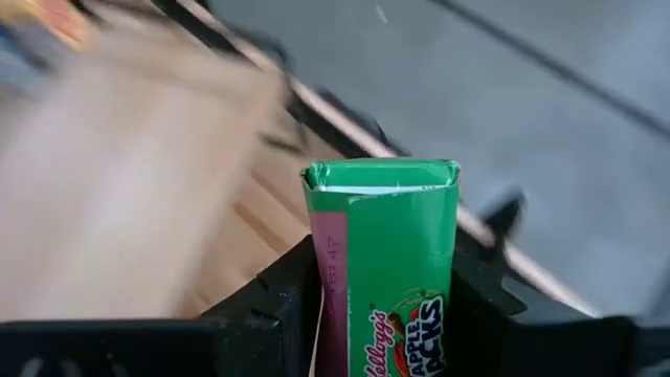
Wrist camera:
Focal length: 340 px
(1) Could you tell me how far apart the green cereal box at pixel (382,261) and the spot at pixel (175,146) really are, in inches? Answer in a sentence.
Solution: The distance from the green cereal box at pixel (382,261) to the spot at pixel (175,146) is 10.1 in.
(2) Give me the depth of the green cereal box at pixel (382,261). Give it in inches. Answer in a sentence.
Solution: The z-distance from the camera to the green cereal box at pixel (382,261) is 2.8 in.
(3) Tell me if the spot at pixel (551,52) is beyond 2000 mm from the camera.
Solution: no
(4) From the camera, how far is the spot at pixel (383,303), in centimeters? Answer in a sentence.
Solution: Along the camera's viewing axis, the spot at pixel (383,303) is 7.1 cm out.
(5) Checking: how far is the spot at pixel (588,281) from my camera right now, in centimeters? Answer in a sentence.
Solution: The spot at pixel (588,281) sits 117.8 cm from the camera.
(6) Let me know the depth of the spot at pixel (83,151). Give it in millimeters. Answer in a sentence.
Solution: The distance between the lens and the spot at pixel (83,151) is 275 mm.
